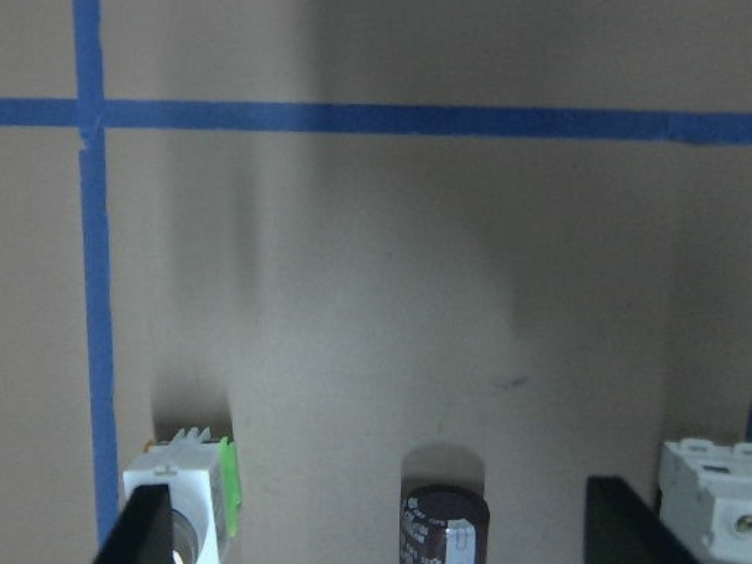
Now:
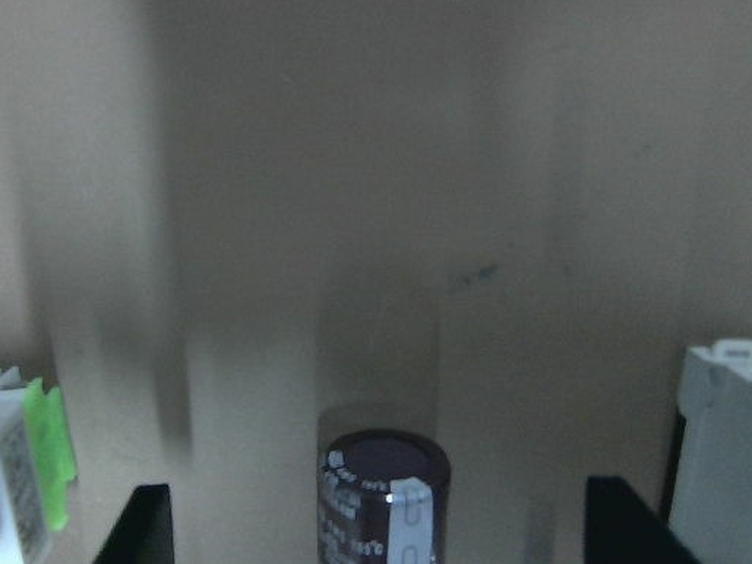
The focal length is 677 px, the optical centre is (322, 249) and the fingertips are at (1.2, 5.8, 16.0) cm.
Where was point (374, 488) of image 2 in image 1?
[437, 523]
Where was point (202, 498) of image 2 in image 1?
[322, 524]
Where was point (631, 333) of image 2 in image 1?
[622, 429]
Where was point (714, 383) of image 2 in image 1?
[676, 468]
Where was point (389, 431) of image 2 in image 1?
[449, 486]
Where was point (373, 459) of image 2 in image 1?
[437, 504]
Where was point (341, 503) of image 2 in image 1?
[415, 532]
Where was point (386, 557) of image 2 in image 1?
out of view
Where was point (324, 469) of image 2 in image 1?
[404, 509]
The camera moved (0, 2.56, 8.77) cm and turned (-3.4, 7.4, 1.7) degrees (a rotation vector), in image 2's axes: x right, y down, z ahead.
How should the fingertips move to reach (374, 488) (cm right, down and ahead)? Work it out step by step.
In image 1: (437, 523)
Lens distortion: small
Without the rotation = (437, 523) rotated by (3.4, -7.4, -1.7) degrees = (354, 472)
Parallax in x = 354 - 374 = -20 px
Pixels from centre = 354 - 322 = 32 px
Depth = (focal length * move right - pixels from centre * move ahead) / parallax = (677 * 0 - 32 * 8.77) / (-20) = (0 - 280.64) / (-20) = -280.64 / (-20) = 14.0 cm
Right of the camera = (x - centre x) * depth / focal length = (374 - 322) * 14.0 / 677 = 1.1 cm
Down from the camera = (y - centre y) * depth / focal length = (488 - 249) * 14.0 / 677 = 4.9 cm
From the fingertips = (right, down, depth) - fingertips = (1.1, 4.9, 14.0) - (1.2, 5.8, 16.0) = (-0.1, -0.9, -2.0) cm
Between the fingers? maybe
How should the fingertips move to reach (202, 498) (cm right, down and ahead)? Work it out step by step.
In image 1: (322, 524)
Lens distortion: small
Without the rotation = (322, 524) rotated by (3.4, -7.4, -1.7) degrees = (243, 481)
Parallax in x = 243 - 202 = 41 px
Pixels from centre = 243 - 322 = -79 px
Depth = (focal length * move right - pixels from centre * move ahead) / parallax = (677 * 0 - (-79) * 8.77) / 41 = (0 - (-692.83)) / 41 = 692.83 / 41 = 16.9 cm
Right of the camera = (x - centre x) * depth / focal length = (202 - 322) * 16.9 / 677 = -3.0 cm
Down from the camera = (y - centre y) * depth / focal length = (498 - 249) * 16.9 / 677 = 6.2 cm
From the fingertips = (right, down, depth) - fingertips = (-3.0, 6.2, 16.9) - (1.2, 5.8, 16.0) = (-4.2, 0.4, 0.9) cm
Between the fingers? maybe
